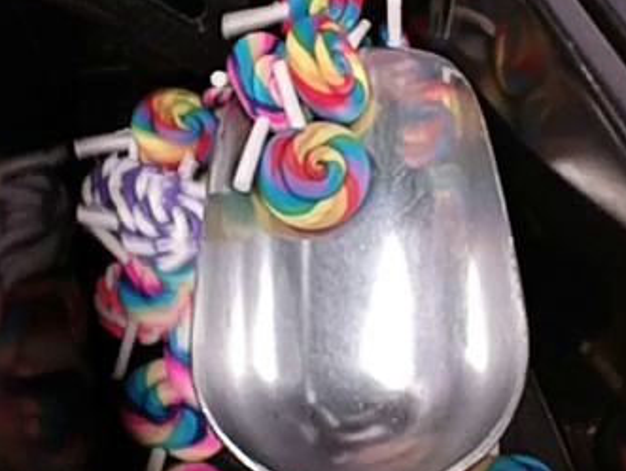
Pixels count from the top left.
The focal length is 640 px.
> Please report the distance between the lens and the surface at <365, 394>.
roughly 10.6 centimetres
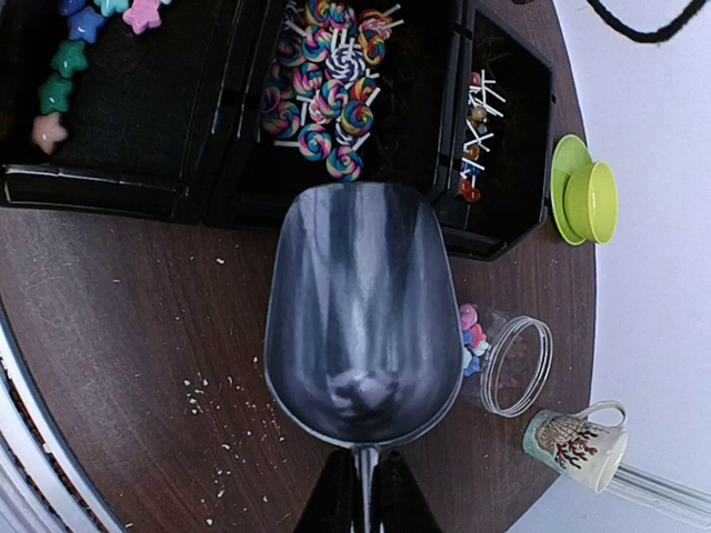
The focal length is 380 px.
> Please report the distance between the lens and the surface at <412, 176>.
roughly 23.0 centimetres
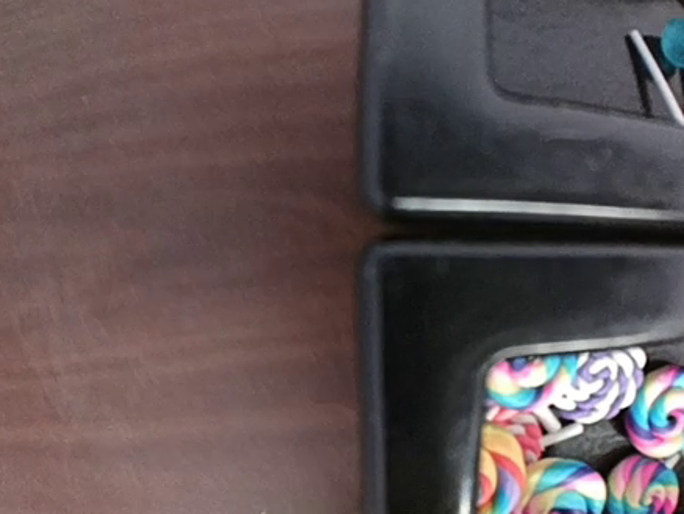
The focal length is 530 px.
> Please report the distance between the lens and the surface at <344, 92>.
roughly 14.4 centimetres
